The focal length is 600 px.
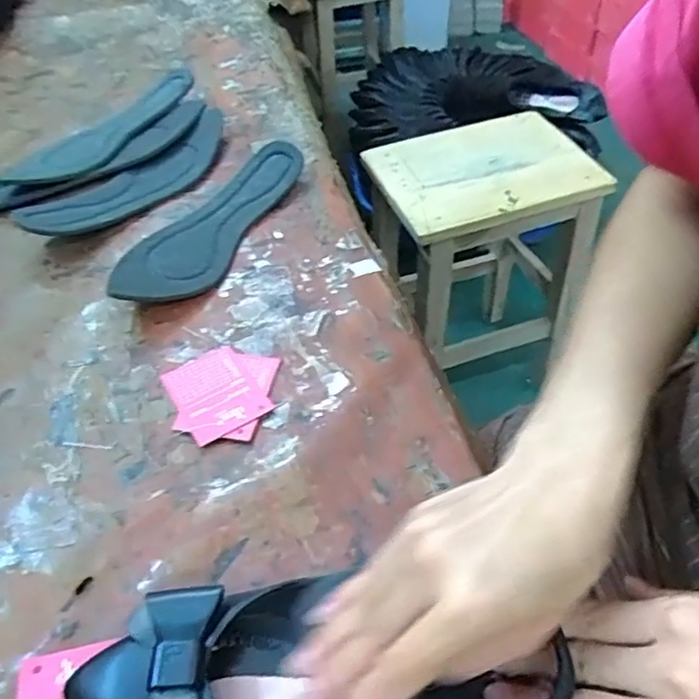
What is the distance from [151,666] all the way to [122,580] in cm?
7.9

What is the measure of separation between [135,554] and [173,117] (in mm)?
502

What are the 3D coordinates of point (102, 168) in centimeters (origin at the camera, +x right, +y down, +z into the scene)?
(-25.0, -18.3, 61.2)

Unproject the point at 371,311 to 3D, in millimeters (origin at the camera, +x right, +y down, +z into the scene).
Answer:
(17, -30, 475)

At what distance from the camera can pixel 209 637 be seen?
0.29 meters

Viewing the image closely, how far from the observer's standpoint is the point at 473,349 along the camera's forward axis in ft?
3.69

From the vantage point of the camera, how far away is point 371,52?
225.3 cm

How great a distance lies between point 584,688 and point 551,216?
77.2 cm

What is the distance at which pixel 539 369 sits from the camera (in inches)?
50.89

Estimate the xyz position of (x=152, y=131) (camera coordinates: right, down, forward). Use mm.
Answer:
(-212, -234, 650)

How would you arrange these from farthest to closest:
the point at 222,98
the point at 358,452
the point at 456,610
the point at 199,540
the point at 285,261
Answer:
the point at 222,98
the point at 285,261
the point at 358,452
the point at 199,540
the point at 456,610

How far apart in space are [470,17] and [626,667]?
2548 mm

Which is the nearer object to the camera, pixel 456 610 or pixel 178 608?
pixel 456 610

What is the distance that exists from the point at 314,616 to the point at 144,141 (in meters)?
0.53

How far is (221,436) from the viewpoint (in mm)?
404

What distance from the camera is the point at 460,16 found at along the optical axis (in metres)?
2.30

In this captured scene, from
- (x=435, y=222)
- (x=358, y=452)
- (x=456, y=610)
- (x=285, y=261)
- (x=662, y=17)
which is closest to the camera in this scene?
(x=456, y=610)

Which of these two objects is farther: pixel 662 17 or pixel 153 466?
pixel 153 466

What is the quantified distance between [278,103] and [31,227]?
0.32 metres

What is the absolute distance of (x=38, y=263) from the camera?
1.771ft

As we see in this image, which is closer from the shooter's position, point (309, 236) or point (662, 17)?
point (662, 17)

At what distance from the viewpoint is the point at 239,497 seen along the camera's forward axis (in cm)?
37.2

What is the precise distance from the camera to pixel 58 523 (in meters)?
0.37
